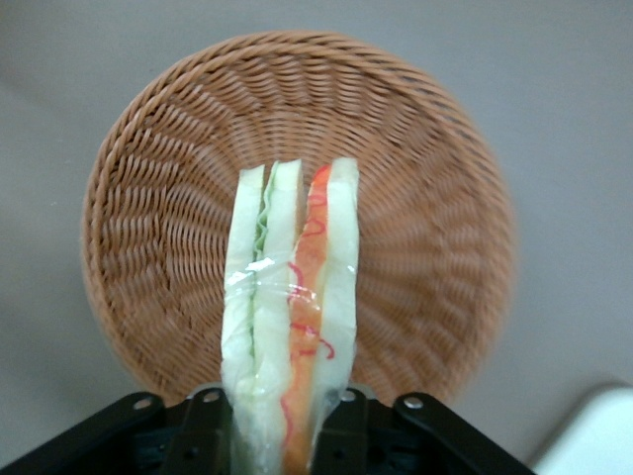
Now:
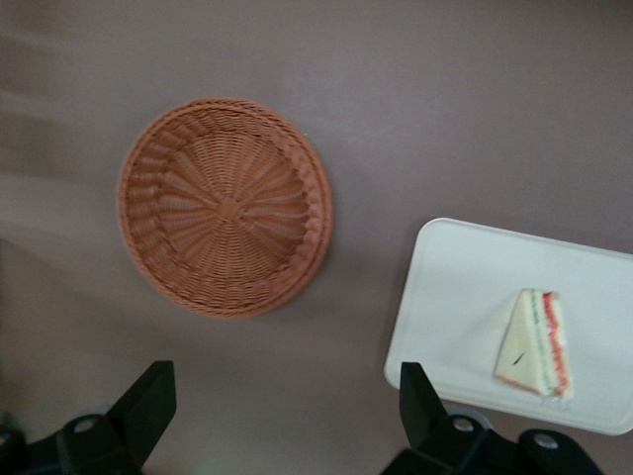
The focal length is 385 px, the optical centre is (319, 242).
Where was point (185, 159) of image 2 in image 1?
[246, 136]
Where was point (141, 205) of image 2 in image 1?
[138, 190]
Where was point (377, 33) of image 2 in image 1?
out of view
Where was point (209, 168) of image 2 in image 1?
hidden
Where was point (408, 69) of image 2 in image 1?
out of view
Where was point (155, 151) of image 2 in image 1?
[199, 103]
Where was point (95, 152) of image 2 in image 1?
[85, 61]
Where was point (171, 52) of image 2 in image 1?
out of view
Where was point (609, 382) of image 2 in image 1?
out of view
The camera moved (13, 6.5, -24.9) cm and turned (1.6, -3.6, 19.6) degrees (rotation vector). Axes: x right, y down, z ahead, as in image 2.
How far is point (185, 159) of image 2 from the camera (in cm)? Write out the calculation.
Match in image 1: (246, 136)
Lens distortion: small
Corrected for the turn = (246, 136) rotated by (-1.6, 3.6, -19.6) degrees = (242, 174)
Parallax in x = 242 - 185 = 57 px
Pixels from centre = 242 - 319 = -77 px
Depth = (focal length * move right - pixels from centre * move ahead) / parallax = (385 * 13 - (-77) * (-24.9)) / 57 = (5005 - 1917.3) / 57 = 3087.7 / 57 = 54.2 cm
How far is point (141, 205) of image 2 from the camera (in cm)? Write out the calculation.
Match in image 1: (138, 190)
Lens distortion: small
Corrected for the turn = (138, 190) rotated by (-1.6, 3.6, -19.6) degrees = (162, 260)
Parallax in y = 260 - 205 = 55 px
Pixels from centre = 260 - 242 = 18 px
Depth = (focal length * move down - pixels from centre * move ahead) / parallax = (385 * 6.5 - 18 * (-24.9)) / 55 = (2502.5 - (-448.2)) / 55 = 2950.7 / 55 = 53.6 cm
